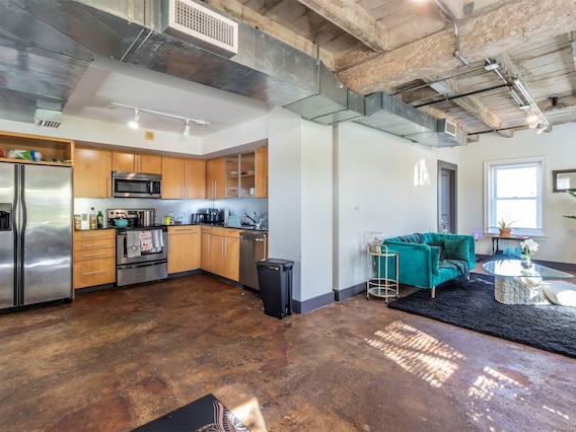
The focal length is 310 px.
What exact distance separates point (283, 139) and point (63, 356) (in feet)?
10.8

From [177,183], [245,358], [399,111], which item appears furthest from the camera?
[177,183]

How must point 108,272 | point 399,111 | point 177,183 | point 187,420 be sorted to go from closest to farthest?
1. point 187,420
2. point 399,111
3. point 108,272
4. point 177,183

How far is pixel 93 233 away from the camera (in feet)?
16.2

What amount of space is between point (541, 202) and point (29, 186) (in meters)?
9.08

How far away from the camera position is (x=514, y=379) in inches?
94.7

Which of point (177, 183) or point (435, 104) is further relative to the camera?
point (177, 183)

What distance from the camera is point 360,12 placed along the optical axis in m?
2.75

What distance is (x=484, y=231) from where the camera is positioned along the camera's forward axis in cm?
741

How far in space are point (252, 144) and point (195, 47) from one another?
282 cm

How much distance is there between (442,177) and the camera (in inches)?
291

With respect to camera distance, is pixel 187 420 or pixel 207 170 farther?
pixel 207 170

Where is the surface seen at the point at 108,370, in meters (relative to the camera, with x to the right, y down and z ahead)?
(-1.49, 1.28, 2.63)

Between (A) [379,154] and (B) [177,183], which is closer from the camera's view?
(A) [379,154]

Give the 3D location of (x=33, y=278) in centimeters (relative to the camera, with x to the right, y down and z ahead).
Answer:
(-329, 81, 412)

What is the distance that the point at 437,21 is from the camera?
2801mm

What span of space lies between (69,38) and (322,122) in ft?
9.04

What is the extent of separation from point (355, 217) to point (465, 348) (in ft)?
7.16

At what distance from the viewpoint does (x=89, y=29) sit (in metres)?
1.92

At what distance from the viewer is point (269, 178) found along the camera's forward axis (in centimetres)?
438

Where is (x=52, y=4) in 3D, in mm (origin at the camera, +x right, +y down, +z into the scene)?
(-1265, -1136, 1705)

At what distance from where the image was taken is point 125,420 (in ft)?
6.60

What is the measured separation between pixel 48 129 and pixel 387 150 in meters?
5.06
